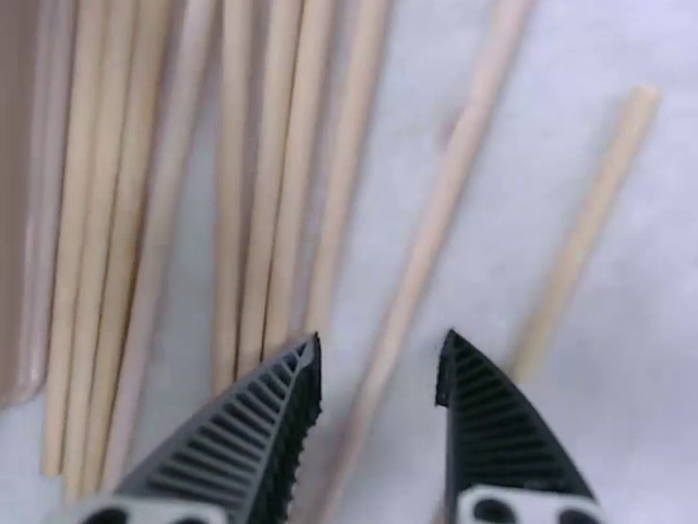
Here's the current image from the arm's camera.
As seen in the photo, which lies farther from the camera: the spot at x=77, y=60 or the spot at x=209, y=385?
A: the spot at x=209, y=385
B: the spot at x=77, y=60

A

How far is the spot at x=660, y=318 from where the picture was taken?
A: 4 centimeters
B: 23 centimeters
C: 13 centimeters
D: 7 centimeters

C

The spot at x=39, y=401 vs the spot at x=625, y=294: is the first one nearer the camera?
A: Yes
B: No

B

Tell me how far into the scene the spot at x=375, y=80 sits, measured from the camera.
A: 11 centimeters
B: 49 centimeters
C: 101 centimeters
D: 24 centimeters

A

